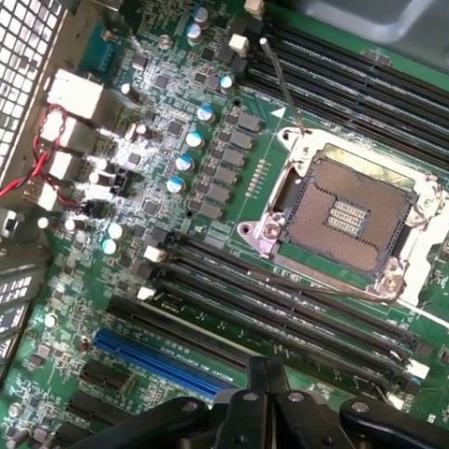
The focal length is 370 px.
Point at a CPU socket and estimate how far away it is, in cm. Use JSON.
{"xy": [348, 205], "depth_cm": 20.1}
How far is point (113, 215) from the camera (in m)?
0.209
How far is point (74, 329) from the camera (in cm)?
21.3
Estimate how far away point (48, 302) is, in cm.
21.3
